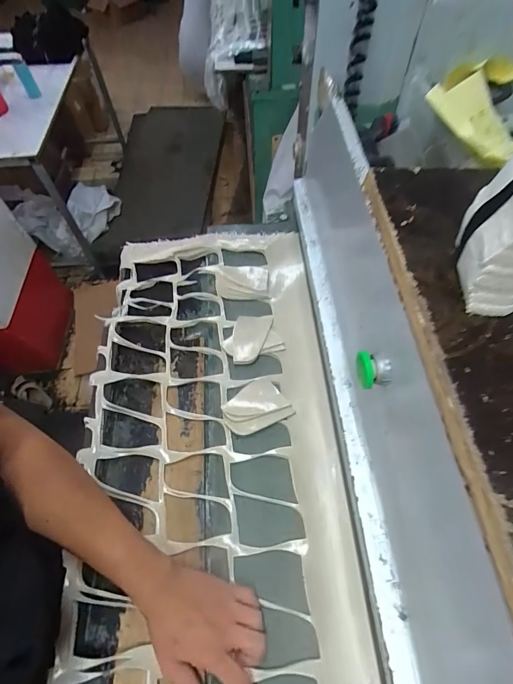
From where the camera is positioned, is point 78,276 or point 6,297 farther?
point 78,276

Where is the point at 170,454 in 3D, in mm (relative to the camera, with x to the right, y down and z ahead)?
(-128, 166, 518)

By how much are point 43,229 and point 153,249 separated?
2058mm

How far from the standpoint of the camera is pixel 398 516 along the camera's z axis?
1.553 feet

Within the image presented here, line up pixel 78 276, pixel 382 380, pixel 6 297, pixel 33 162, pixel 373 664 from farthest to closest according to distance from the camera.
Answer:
pixel 78 276, pixel 33 162, pixel 6 297, pixel 373 664, pixel 382 380

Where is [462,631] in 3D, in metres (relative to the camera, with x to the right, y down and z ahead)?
(0.241, 0.337, 0.411)

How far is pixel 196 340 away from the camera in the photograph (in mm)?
630

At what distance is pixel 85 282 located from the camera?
2.184 meters

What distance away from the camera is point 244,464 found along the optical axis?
0.513 m

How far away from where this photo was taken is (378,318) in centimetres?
58.2

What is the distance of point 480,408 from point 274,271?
50.4 centimetres

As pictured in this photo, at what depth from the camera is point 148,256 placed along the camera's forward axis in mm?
757

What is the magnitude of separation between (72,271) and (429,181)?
230.2 centimetres

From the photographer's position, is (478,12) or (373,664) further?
(478,12)

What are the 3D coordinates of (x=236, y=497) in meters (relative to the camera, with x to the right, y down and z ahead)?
(-0.028, 0.216, 0.489)

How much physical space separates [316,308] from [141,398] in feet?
1.056

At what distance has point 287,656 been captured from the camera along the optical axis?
401mm

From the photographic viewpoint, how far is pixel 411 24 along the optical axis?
0.496 meters

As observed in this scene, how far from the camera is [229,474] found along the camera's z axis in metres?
0.500

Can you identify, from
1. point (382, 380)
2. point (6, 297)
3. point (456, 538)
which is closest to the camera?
point (382, 380)

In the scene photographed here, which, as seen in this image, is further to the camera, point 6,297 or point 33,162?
point 33,162

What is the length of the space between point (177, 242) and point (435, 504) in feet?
2.215

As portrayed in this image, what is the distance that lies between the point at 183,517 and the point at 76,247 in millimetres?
2125
